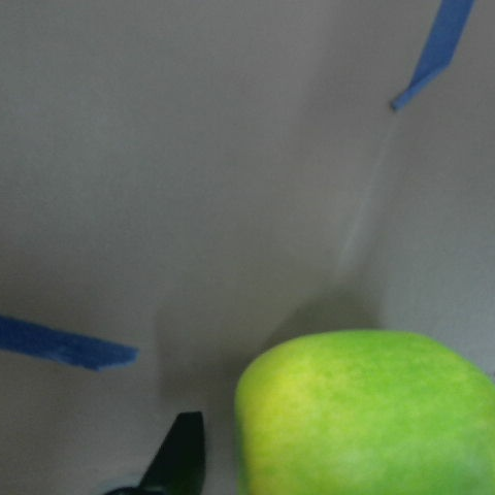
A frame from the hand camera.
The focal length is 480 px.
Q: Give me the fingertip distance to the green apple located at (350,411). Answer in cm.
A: 4.2
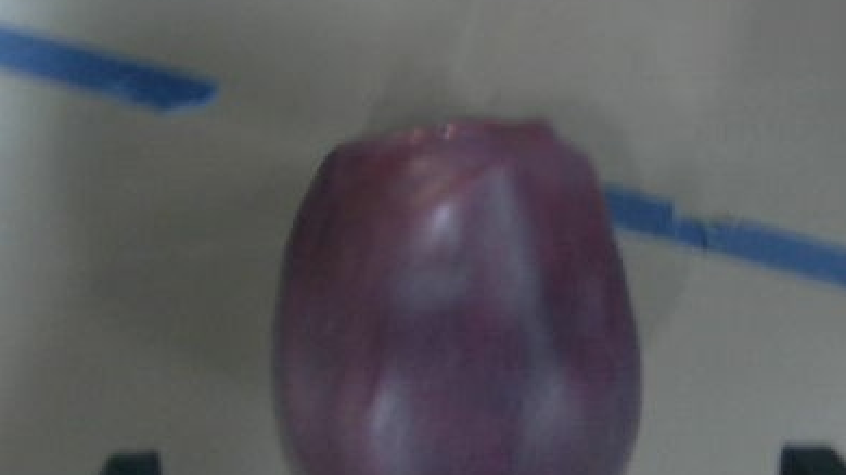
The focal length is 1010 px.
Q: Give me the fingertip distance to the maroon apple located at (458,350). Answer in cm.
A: 2.0
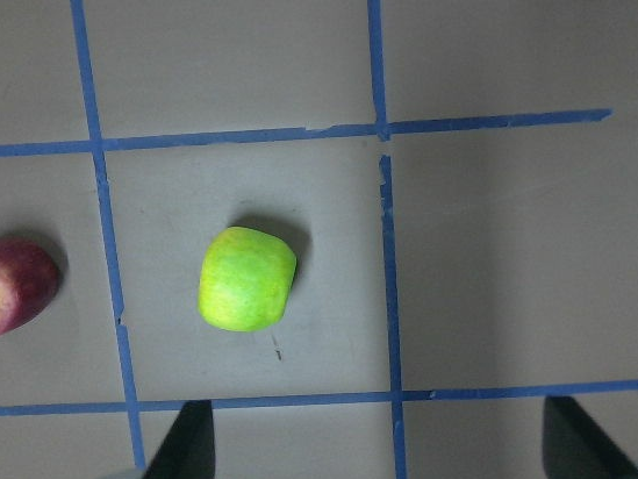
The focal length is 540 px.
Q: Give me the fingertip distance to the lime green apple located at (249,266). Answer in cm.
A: 24.2
